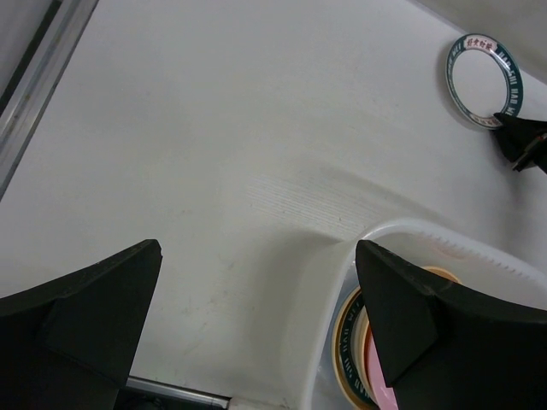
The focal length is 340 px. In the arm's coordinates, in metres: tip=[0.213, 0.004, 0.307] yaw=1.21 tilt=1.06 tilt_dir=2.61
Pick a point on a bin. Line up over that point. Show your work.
Bin: pixel (342, 282)
Going straight down, the gripper lands at: (205, 254)
Gap right in the image ≈ 0.125 m
Gap up in the image ≈ -0.030 m
Image right, in the arm's axes = (cos(yaw), sin(yaw)) = (cos(1.21), sin(1.21)) = (0.353, 0.936)
Image up, in the arm's axes = (-sin(yaw), cos(yaw)) = (-0.936, 0.353)
Move = gap right · image right + gap up · image up = 0.125 · (0.353, 0.936) + (-0.030) · (-0.936, 0.353) = (0.072, 0.106) m
Goal = tip + move = (0.213, 0.004) + (0.072, 0.106) = (0.285, 0.110) m
Length of the move = √(0.072² + 0.106²) = 0.128 m
Lined up to begin with (within 0.02 m)? 0.128 ≥ 0.02, so no
